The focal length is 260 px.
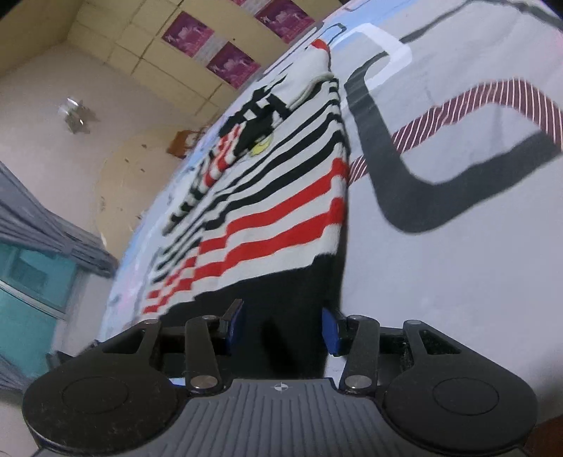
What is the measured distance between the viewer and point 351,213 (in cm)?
17.2

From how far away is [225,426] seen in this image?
1.73 inches

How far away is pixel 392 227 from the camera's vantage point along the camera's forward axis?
143 mm

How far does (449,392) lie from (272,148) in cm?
31.7

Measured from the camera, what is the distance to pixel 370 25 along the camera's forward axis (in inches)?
11.91

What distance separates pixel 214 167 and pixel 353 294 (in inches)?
14.27

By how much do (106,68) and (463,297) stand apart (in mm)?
3319

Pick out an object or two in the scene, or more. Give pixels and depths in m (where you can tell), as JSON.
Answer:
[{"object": "curved headboard", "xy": [140, 168], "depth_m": 1.812}, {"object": "curtained window", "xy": [31, 274]}, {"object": "sweater", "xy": [281, 218], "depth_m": 0.227}]

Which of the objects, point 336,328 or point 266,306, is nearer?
point 336,328

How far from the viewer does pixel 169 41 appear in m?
1.90

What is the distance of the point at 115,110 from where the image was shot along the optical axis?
184.7 cm

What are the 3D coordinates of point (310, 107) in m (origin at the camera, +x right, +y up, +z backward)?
(0.033, 0.164, -0.285)

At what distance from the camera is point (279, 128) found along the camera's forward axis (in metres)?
0.33

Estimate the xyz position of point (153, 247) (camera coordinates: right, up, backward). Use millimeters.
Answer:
(-344, -10, -639)

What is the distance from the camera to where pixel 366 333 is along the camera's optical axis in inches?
3.23

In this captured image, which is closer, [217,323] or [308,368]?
[217,323]

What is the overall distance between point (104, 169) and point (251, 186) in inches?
73.33

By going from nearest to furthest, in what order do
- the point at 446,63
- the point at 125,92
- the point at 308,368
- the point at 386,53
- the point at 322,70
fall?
1. the point at 308,368
2. the point at 446,63
3. the point at 386,53
4. the point at 322,70
5. the point at 125,92
